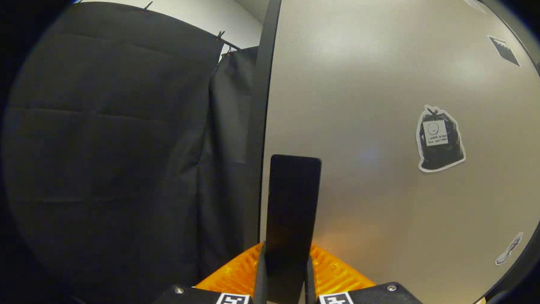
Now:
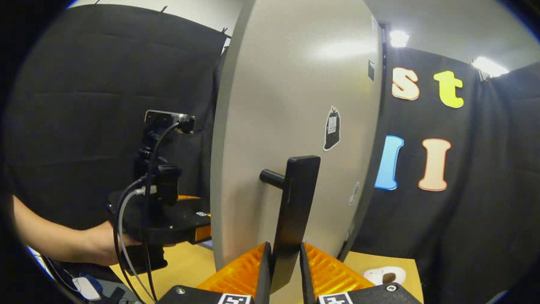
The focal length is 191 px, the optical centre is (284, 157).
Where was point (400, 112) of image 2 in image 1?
hidden
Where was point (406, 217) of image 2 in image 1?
hidden
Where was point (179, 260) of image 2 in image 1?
hidden
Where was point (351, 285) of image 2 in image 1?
on the gripper
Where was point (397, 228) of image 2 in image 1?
hidden
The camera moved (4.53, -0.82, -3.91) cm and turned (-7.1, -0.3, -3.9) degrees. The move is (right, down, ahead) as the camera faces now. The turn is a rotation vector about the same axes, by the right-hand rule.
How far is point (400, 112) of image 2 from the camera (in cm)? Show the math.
Same point in image 1: hidden, so can't triangulate
Estimated depth ≈ 86.0 cm
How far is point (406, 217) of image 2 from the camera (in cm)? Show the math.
Same point in image 1: hidden, so can't triangulate
Estimated depth ≈ 78.2 cm
